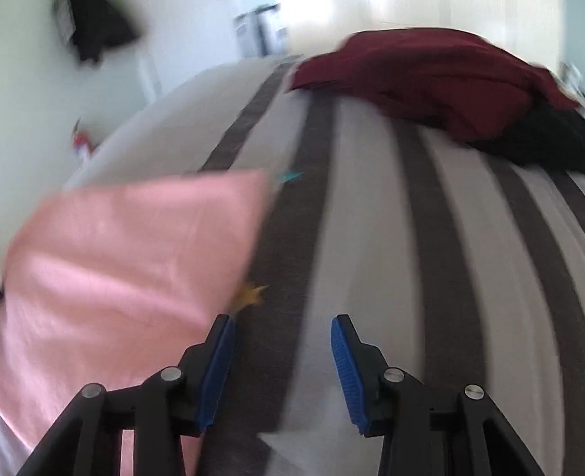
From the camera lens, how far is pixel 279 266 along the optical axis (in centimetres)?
18.5

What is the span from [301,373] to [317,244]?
91 millimetres

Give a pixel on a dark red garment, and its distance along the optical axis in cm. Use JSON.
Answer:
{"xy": [424, 73], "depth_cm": 26.3}

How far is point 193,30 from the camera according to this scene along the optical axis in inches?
59.49

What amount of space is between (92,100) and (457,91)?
2.164 meters

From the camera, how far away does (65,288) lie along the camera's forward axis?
168mm

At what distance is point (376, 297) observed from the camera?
158mm

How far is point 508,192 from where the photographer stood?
0.209 metres

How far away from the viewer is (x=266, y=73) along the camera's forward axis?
553mm

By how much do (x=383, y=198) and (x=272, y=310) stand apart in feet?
0.421

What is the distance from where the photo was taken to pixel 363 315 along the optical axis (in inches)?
5.96

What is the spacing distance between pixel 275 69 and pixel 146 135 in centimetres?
34.7

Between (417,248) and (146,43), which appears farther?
(146,43)

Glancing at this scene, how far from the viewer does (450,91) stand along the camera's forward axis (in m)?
0.252

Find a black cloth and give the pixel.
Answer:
(550, 141)

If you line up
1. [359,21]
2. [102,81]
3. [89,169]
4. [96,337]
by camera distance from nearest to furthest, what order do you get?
[96,337]
[89,169]
[359,21]
[102,81]

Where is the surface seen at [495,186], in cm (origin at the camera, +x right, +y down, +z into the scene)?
(19.6, -5.1, 21.5)

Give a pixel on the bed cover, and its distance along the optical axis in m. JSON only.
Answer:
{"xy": [415, 253], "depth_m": 0.180}

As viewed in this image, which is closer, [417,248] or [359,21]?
[417,248]

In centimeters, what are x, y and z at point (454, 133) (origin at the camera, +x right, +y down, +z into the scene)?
(18.6, -12.0, 26.5)
